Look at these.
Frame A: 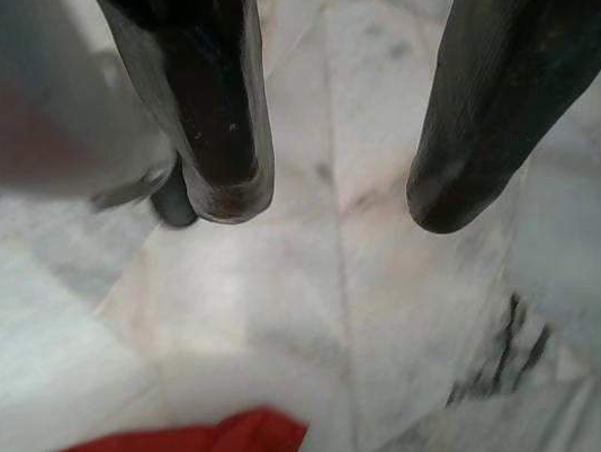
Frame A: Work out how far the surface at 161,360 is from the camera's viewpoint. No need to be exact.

594 millimetres

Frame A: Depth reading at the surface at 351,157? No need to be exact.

656 millimetres

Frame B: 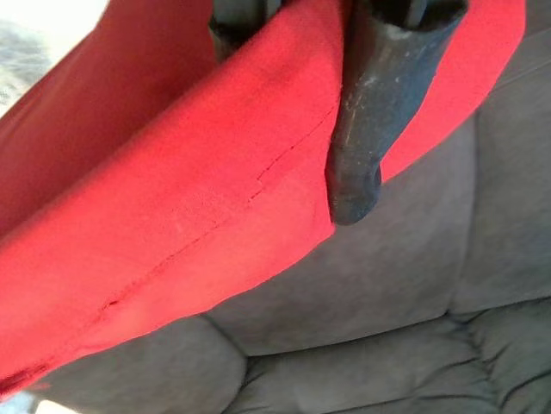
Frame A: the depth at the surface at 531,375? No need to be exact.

645 millimetres

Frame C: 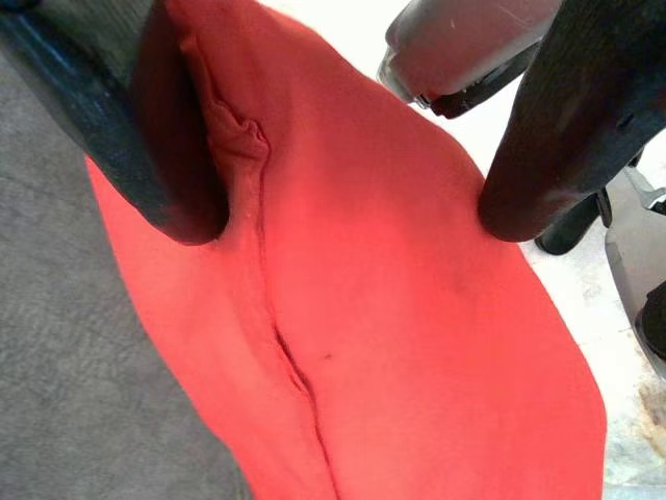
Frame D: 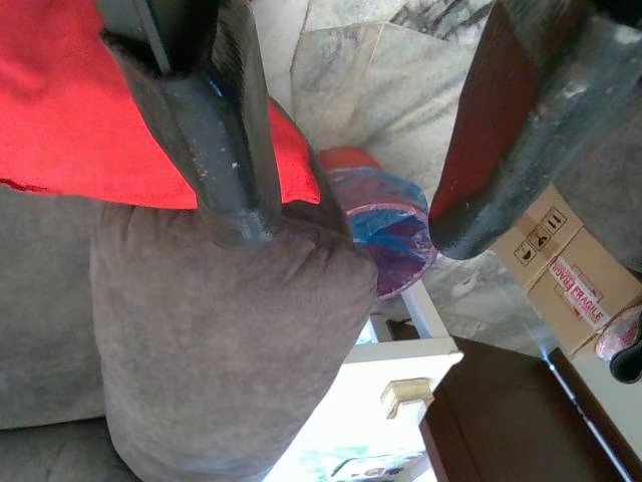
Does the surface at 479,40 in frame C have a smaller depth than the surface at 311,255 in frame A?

yes

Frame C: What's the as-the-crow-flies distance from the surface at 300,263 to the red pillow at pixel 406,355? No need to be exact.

32 millimetres

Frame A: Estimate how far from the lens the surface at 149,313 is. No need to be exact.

602 millimetres

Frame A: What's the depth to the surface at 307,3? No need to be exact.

684 millimetres

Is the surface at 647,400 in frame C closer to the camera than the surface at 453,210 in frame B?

no

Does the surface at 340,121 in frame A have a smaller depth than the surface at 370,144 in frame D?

yes

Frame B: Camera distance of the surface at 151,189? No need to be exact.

60 millimetres

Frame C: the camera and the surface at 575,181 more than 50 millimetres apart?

yes

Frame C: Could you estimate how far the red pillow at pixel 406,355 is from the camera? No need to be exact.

96 millimetres

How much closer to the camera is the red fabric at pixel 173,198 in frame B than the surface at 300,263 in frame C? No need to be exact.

31 millimetres

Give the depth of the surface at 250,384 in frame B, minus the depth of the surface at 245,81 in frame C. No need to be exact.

697 millimetres

